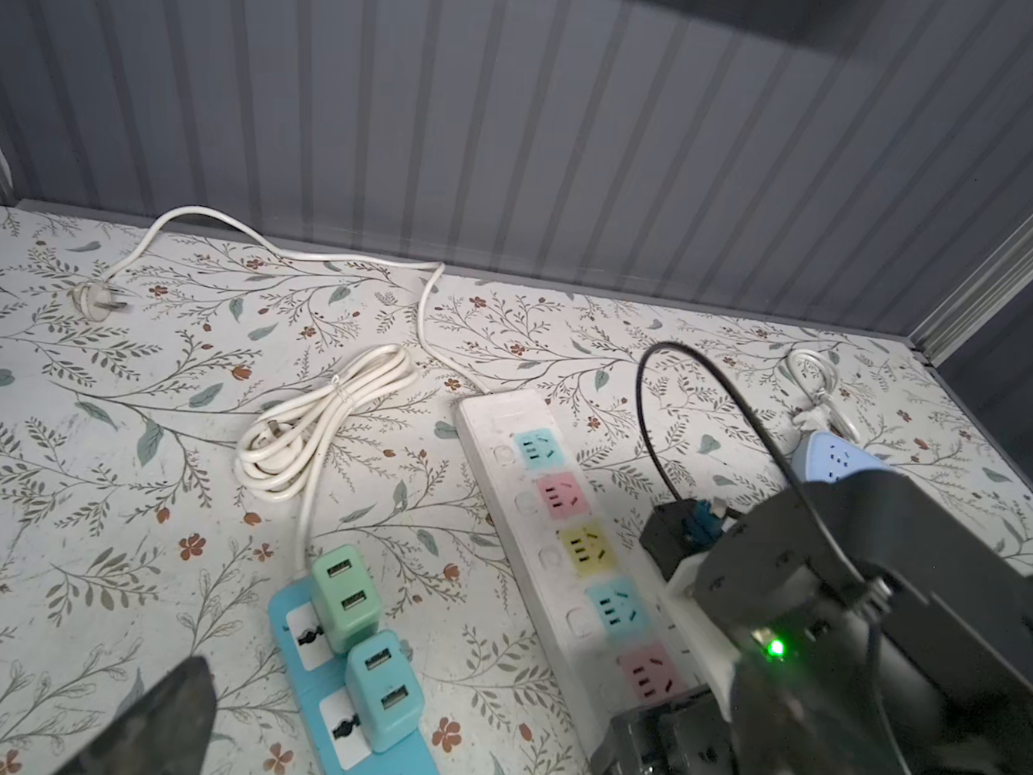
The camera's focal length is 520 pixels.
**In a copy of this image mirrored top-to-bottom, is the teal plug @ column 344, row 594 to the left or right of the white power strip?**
left

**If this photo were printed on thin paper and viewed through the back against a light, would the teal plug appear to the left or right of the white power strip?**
right

